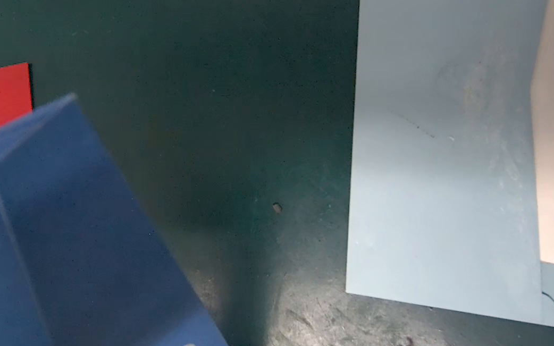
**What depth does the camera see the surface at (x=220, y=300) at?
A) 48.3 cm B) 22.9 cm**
B

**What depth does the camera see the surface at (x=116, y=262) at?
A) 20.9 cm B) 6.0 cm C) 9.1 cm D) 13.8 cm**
C

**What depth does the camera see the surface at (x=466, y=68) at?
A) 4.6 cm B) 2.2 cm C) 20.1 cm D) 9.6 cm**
C

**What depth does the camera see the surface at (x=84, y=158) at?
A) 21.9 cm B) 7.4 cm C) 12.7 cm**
B

